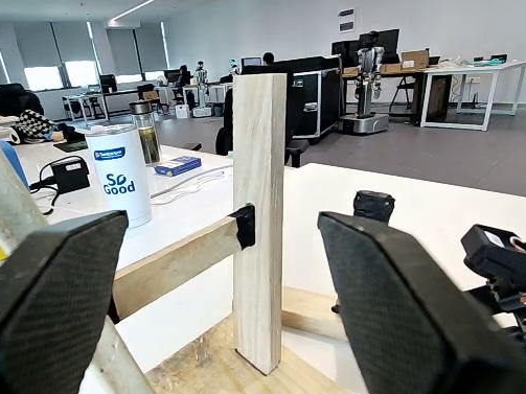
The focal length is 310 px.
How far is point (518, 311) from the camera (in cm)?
20.9
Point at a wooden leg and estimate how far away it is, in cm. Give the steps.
Pixel: (259, 94)
Endpoints: (259, 75), (259, 370)
Size in the image = 370 - 75 = 295 px
Physical size ≈ 21.6 cm
Depth = focal length × physical size / size in the image = 310 × 21.6 / 295 = 22.7 cm
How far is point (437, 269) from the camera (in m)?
0.060
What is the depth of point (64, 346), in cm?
6.5
